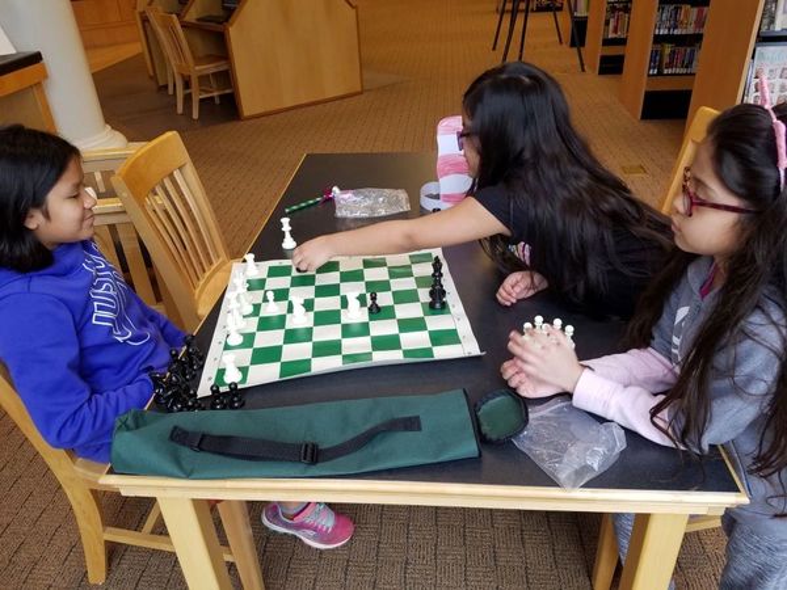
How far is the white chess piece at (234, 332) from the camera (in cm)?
109.2
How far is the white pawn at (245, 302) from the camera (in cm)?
118.5
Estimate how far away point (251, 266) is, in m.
1.311
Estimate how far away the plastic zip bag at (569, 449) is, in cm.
81.8
